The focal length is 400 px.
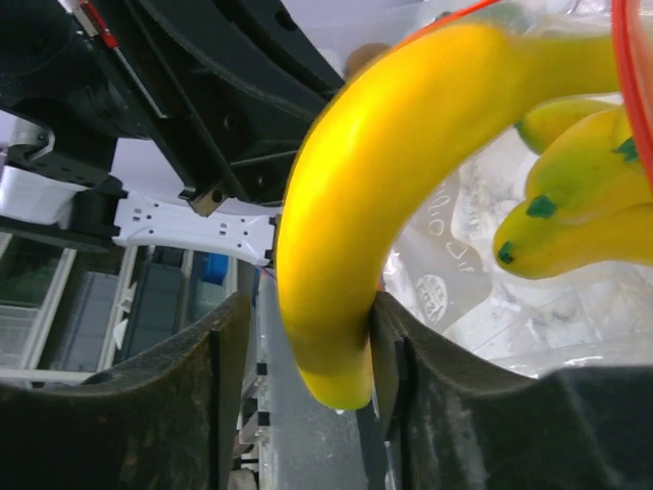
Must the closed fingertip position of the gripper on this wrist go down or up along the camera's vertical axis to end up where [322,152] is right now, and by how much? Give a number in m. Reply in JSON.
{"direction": "up", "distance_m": 0.041}

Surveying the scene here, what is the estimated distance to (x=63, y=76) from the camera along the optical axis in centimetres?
19.6

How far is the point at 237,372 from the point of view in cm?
11.7

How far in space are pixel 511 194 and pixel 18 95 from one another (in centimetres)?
36.8

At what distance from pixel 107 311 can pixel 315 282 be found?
227.7 cm

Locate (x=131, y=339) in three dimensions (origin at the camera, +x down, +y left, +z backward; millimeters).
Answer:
(445, 949, -1919)

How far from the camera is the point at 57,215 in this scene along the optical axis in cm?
42.2

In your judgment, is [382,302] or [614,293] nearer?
[382,302]

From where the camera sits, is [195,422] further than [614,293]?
No

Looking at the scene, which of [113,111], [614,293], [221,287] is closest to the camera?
[113,111]

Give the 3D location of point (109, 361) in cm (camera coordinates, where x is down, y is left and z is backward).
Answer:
(54.8, 104.3, -189.8)

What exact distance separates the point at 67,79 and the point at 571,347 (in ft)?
1.182

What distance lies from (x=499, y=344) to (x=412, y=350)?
30.3 cm

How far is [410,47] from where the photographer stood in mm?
90

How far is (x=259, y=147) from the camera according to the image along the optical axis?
170 mm

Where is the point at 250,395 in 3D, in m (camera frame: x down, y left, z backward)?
(0.362, 0.190, -0.976)

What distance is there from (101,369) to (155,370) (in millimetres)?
2137

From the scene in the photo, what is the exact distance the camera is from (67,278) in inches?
83.01

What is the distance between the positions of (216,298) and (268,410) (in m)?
1.674

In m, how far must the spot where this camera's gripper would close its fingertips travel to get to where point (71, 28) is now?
0.167

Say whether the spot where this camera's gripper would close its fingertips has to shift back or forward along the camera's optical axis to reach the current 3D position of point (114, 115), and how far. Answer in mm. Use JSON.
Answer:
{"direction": "forward", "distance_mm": 52}

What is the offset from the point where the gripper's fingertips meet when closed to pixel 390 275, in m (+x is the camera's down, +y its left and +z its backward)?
(0.019, -0.089, -0.387)

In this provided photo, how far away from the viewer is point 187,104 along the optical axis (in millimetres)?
155

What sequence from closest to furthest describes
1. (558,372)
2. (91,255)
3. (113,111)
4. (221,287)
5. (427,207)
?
(558,372) < (113,111) < (427,207) < (91,255) < (221,287)

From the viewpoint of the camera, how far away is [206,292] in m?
2.475

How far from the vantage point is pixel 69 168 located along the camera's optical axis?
0.261 meters

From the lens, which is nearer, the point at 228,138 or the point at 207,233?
the point at 228,138
